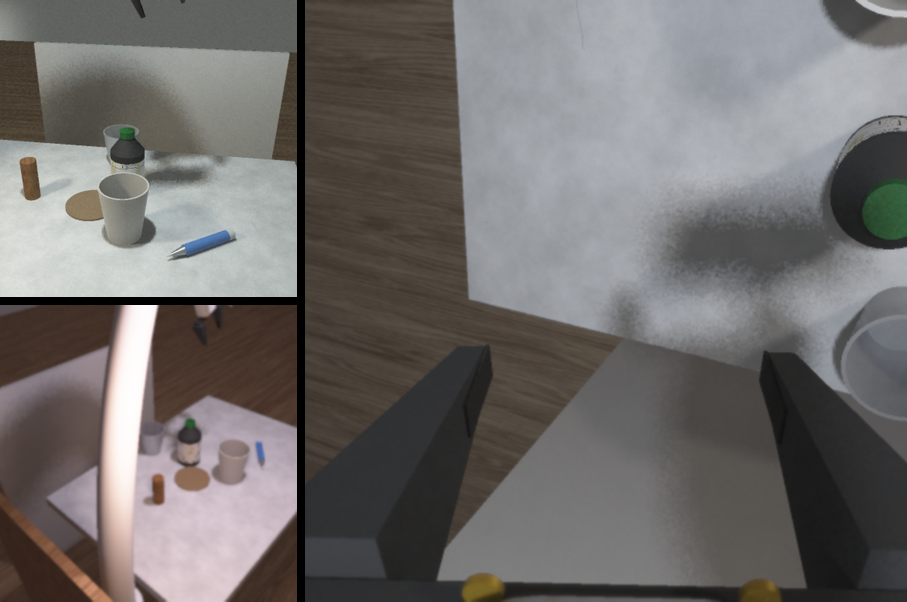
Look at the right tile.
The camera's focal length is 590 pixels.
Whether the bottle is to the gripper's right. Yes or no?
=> Yes.
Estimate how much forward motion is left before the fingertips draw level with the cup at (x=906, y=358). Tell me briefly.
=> 27.4 centimetres from the fingertips.
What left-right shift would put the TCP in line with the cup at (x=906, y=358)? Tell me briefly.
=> 21.8 centimetres to the right, roughly.
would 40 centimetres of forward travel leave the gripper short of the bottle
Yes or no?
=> No.
